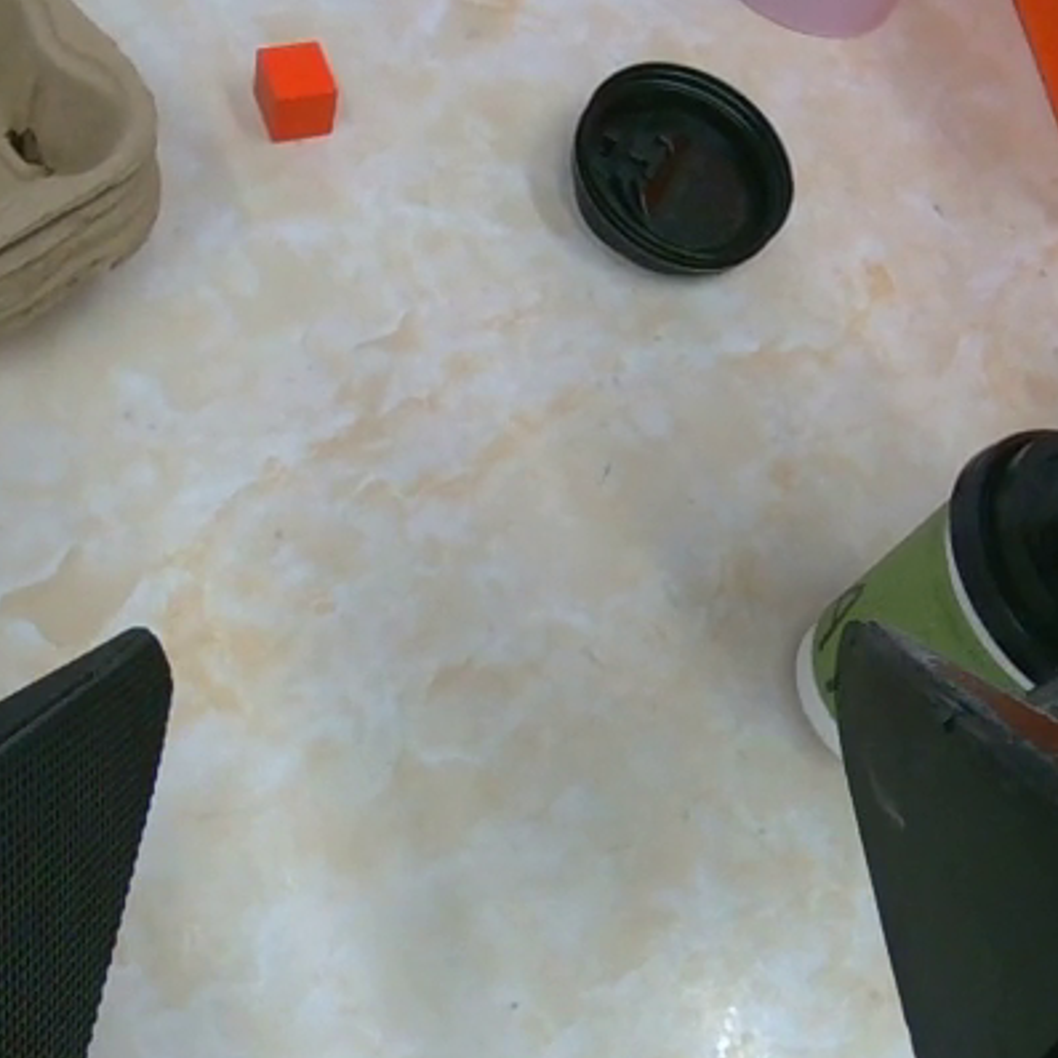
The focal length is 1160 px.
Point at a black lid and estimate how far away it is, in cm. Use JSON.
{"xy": [683, 161], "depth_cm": 47.6}
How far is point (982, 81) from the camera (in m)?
0.57
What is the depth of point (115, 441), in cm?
38.8
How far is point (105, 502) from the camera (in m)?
0.38
